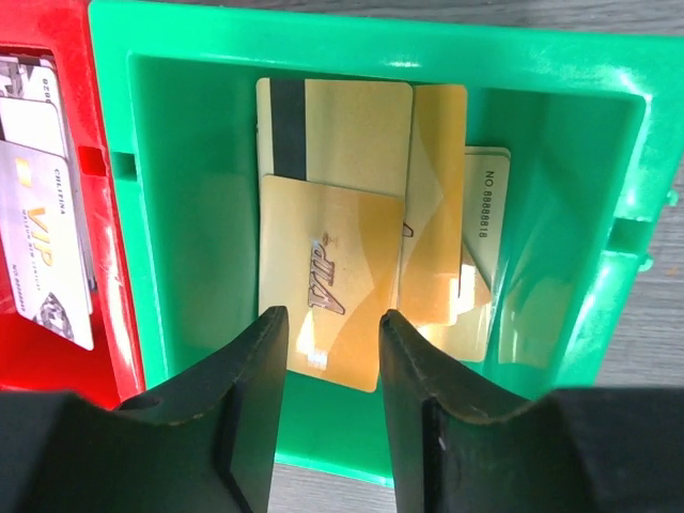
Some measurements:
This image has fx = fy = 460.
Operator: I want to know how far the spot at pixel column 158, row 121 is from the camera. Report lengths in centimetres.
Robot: 11.0 centimetres
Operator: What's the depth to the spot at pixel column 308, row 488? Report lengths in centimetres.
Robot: 26.1 centimetres
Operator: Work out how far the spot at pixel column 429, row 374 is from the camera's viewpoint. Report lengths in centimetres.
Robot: 9.1 centimetres
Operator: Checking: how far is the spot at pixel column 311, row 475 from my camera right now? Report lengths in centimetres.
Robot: 25.6 centimetres
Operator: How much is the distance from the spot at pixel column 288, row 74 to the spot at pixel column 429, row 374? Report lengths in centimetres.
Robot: 10.8 centimetres
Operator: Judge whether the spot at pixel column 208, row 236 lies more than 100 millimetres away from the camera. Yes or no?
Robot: yes
